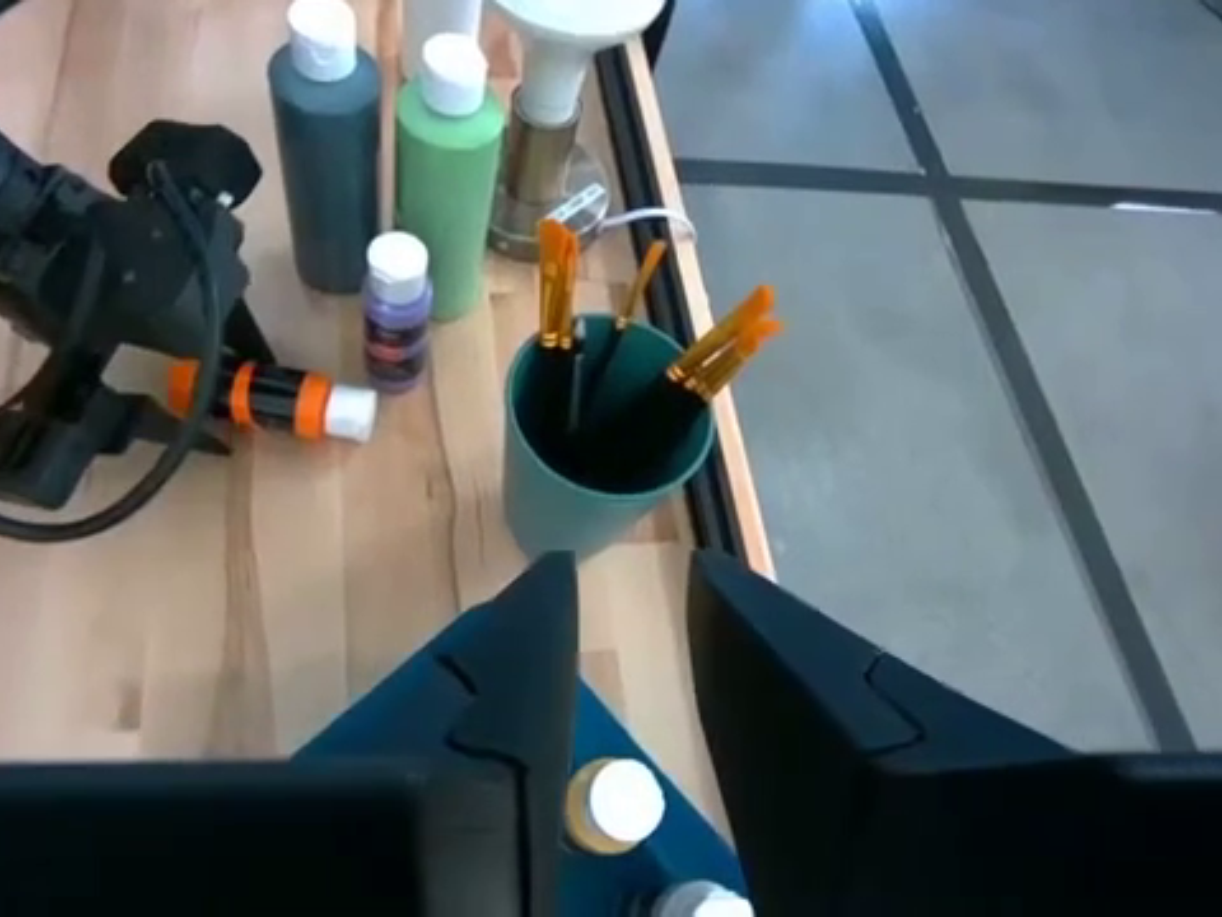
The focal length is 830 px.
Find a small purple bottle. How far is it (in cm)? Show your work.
Position in the image: (398, 255)
Edges: (365, 312), (428, 312)
Apparent size = 428 − 365 = 63 px
Physical size ≈ 3.0 cm
Depth = focal length × physical size ÷ apparent size = 830 × 3.0 ÷ 63 = 39.5 cm
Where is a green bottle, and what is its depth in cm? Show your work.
Position in the image: (449, 110)
Edges: (398, 177), (495, 177)
Apparent size = 495 − 398 = 97 px
Physical size ≈ 4.5 cm
Depth = focal length × physical size ÷ apparent size = 830 × 4.5 ÷ 97 = 38.5 cm
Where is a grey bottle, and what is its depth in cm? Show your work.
Position in the image: (324, 72)
Edges: (278, 146), (378, 146)
Apparent size = 378 − 278 = 100 px
Physical size ≈ 4.6 cm
Depth = focal length × physical size ÷ apparent size = 830 × 4.6 ÷ 100 = 38.2 cm
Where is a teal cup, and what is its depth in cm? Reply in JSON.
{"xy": [571, 513], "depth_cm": 34.0}
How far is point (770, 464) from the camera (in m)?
1.462
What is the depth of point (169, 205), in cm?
30.9
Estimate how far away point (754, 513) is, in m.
0.462
